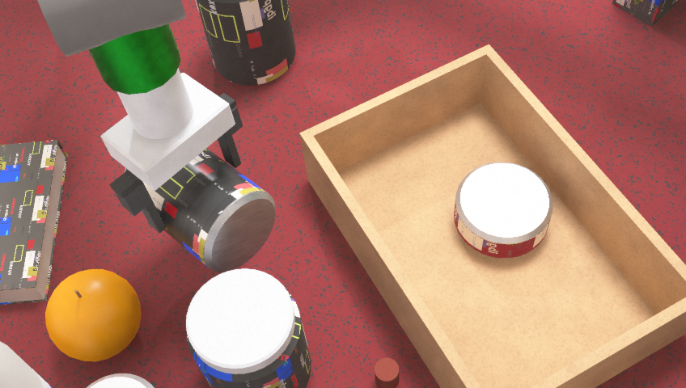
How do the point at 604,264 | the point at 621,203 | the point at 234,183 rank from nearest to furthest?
the point at 234,183
the point at 621,203
the point at 604,264

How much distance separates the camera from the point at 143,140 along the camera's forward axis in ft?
1.90

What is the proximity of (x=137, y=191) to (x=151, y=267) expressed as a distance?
17.4cm

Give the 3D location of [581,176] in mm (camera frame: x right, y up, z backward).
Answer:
(204, 15, -710)

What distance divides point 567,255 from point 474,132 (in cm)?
15.5

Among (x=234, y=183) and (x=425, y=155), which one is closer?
(x=234, y=183)

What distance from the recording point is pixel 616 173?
2.554 ft

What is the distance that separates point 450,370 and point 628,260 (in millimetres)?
196

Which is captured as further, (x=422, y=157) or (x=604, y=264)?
(x=422, y=157)

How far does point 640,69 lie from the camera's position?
844mm

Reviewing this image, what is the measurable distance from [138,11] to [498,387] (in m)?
0.41

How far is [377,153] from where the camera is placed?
0.80 m

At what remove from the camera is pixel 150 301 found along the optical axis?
73.6 centimetres

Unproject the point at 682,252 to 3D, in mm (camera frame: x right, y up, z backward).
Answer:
(299, -52, -730)

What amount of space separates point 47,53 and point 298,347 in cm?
48.9

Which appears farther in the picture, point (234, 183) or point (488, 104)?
point (488, 104)

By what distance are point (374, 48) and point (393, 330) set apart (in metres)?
0.32

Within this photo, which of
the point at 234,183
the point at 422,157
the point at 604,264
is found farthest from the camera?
the point at 422,157

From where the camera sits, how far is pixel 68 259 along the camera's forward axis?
30.11 inches

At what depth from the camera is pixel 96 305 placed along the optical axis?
661 mm

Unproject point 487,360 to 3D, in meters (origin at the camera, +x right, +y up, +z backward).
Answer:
(0.119, -0.138, -0.685)

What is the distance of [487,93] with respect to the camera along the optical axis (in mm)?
805

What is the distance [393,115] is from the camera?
0.77 meters
